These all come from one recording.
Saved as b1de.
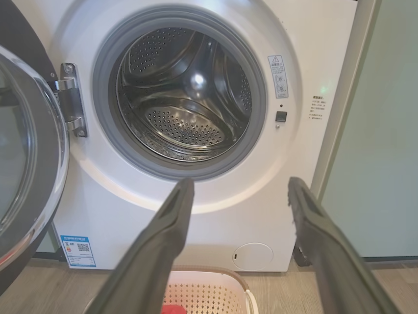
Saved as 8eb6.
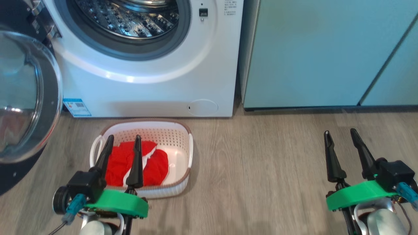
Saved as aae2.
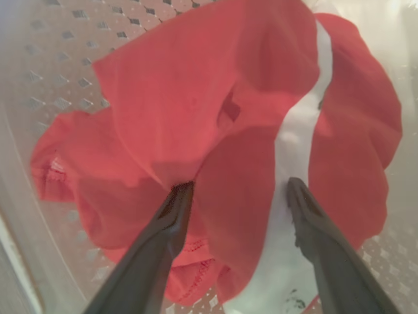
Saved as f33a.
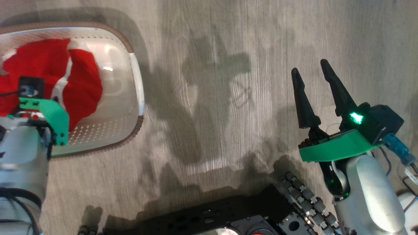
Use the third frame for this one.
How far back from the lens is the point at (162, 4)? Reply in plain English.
Somewhere near 12 cm.
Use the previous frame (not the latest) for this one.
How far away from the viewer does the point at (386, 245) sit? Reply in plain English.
Its depth is about 17 cm.
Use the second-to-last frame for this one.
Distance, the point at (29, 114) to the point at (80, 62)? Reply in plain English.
approx 4 cm
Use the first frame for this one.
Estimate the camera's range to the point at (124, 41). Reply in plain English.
Estimated at 44 cm.
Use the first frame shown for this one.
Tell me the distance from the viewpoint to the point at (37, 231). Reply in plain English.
Close to 32 cm.
